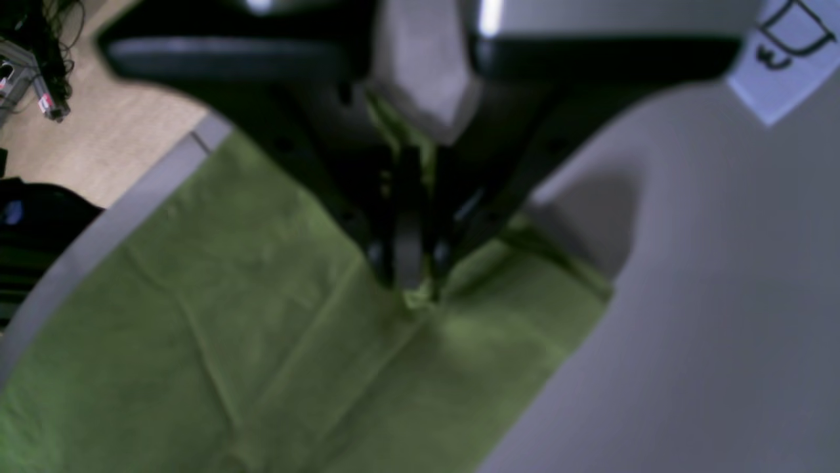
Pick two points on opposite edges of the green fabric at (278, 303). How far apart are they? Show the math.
Real size ≈ 23.3 cm
Endpoints: (64, 303), (604, 303)
Apparent size = 604 - 64 = 540 px
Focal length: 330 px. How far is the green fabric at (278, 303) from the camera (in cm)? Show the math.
Depth = focal length * real size / apparent size = 330 * 23.3 / 540 = 14.2 cm
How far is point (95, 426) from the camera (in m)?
0.148
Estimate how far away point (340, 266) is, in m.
0.144
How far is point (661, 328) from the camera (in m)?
0.115
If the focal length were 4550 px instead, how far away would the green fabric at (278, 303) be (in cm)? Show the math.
Depth = focal length * real size / apparent size = 4550 * 23.3 / 540 = 196.3 cm
